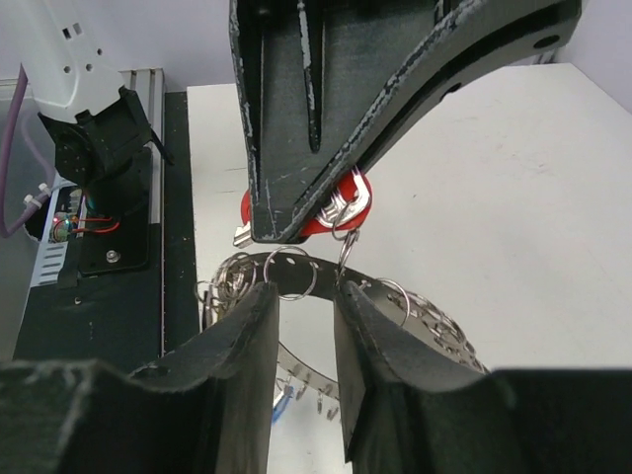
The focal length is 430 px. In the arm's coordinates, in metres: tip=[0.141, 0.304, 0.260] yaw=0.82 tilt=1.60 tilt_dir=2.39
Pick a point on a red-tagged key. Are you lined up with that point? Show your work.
Red-tagged key: at (316, 227)
Spot straight below the gripper: (297, 468)
Error right in the image ≈ 0.002 m
Error up in the image ≈ 0.015 m
Image right, in the arm's axes = (cos(yaw), sin(yaw)) = (cos(0.82), sin(0.82)) = (0.682, 0.731)
Image up, in the arm's axes = (-sin(yaw), cos(yaw)) = (-0.731, 0.682)
Move = error right * image right + error up * image up = 0.002 * (0.682, 0.731) + 0.015 * (-0.731, 0.682) = (-0.010, 0.012) m
New position = tip + move = (0.141, 0.304) + (-0.010, 0.012) = (0.131, 0.316) m
Length of the move = sqrt((-0.010)^2 + 0.012^2) = 0.016 m
Lined up (within 0.02 m)? 0.016 < 0.02, so yes
